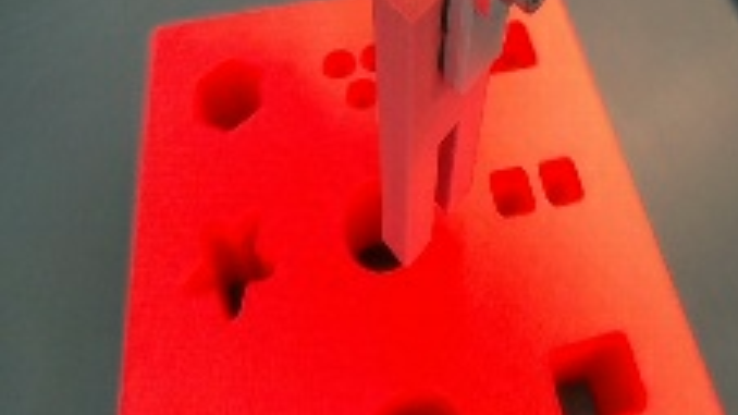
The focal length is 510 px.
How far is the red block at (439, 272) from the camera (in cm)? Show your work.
Actual size ≈ 22.8 cm
Opposite edges: (132, 272), (664, 272)
Size in the image = 664 − 132 = 532 px
Distance from the camera = focal length × actual size ÷ size in the image = 510 × 22.8 ÷ 532 = 21.9 cm
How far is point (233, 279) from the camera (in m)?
0.24
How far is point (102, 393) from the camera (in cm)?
23.9
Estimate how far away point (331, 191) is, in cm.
23.4
